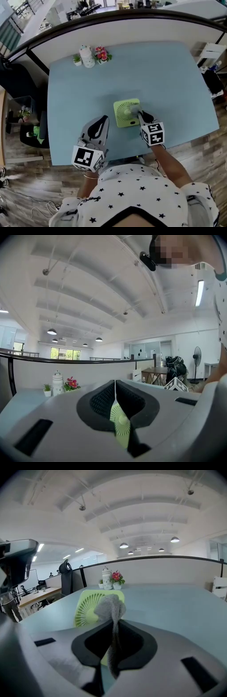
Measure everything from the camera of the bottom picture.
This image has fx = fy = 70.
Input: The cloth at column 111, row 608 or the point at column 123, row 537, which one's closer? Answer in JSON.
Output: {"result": "cloth at column 111, row 608"}
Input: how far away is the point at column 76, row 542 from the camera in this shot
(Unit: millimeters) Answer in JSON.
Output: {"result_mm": 2436}
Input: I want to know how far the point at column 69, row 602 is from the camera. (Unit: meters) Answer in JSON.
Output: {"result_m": 0.428}
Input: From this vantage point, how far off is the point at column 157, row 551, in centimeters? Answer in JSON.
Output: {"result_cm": 476.3}
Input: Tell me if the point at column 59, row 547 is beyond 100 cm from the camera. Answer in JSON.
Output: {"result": true}
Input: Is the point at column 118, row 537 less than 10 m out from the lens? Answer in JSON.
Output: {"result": true}
